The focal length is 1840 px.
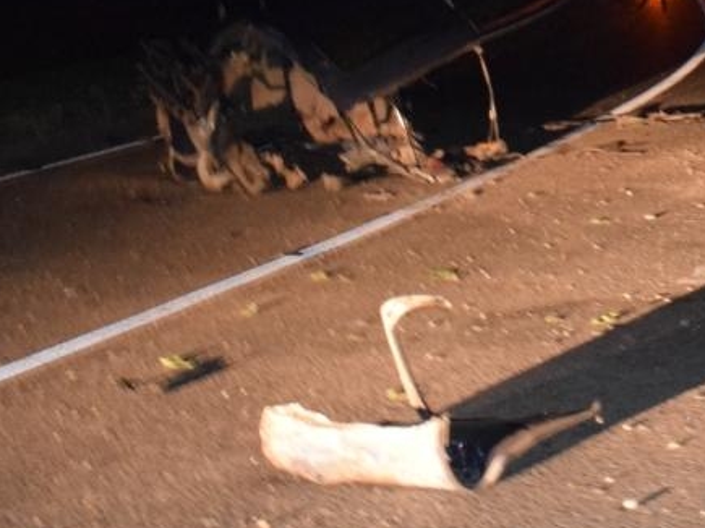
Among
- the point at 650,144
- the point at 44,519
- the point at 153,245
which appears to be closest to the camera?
the point at 44,519

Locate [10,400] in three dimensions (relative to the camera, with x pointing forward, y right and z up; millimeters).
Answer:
(8008, -1474, -588)

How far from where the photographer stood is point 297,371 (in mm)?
8295

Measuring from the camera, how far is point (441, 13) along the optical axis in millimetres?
14504

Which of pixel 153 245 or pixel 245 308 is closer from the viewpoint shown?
pixel 245 308

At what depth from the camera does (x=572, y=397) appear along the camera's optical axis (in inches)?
303

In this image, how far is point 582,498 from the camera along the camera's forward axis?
6481mm

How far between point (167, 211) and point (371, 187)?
5.38 ft

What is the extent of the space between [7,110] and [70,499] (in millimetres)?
12597

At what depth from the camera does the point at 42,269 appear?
10900 millimetres

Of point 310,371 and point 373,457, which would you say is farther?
point 310,371

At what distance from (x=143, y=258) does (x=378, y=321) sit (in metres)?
2.43

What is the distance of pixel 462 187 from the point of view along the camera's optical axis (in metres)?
13.7

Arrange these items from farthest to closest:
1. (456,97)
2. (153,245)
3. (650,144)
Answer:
(456,97)
(650,144)
(153,245)

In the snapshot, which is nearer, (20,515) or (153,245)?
(20,515)

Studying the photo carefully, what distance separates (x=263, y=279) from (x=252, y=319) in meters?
1.02

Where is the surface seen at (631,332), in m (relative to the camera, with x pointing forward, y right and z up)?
(8.83, 1.34, -0.33)

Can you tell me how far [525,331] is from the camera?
8.94 m

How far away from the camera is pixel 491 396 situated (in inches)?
306

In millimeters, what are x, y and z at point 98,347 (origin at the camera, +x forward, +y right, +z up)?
(8928, -1226, -400)

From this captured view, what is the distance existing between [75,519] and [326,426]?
3.18 feet

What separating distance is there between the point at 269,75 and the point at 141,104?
584 cm

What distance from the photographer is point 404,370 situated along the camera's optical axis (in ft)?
23.5
